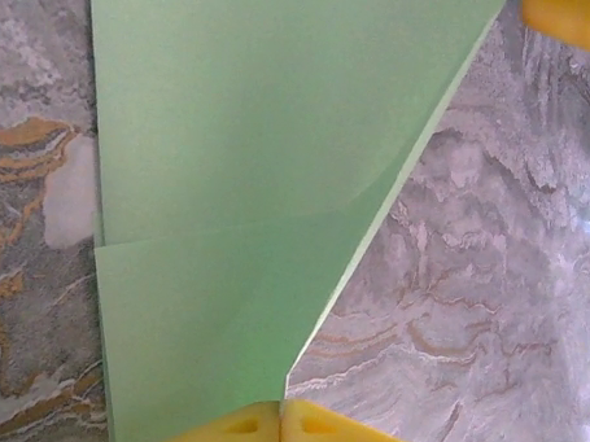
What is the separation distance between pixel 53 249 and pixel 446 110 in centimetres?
13.1

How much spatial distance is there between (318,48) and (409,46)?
0.041 metres

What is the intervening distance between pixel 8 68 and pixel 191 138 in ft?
0.109

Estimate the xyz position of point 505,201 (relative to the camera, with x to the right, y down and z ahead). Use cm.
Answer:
(8.3, -0.8, 20.5)

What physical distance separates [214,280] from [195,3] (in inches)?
2.09

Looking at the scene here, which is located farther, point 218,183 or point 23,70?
point 218,183

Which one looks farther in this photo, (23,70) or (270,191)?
(270,191)

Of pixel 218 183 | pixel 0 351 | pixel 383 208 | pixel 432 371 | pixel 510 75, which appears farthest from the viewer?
pixel 510 75

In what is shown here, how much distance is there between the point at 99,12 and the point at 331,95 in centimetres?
6.0

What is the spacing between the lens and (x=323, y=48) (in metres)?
0.124

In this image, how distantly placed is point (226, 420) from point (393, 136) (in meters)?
0.095

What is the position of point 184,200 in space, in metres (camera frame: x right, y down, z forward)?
(-0.021, -0.004, 0.096)

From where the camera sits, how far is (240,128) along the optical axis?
0.105 metres

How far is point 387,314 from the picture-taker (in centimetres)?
14.8

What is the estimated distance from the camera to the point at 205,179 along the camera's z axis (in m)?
0.099

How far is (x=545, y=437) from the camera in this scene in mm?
257

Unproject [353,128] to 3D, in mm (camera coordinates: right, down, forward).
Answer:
(15, -24, 133)

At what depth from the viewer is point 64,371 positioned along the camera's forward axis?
80 mm

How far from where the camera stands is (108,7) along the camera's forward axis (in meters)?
0.084

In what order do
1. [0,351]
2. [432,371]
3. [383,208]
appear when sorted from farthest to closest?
[432,371] > [383,208] > [0,351]

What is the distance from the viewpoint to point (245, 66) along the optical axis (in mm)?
106

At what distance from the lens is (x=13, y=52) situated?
7.4 cm

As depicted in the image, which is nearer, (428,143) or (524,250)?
(428,143)
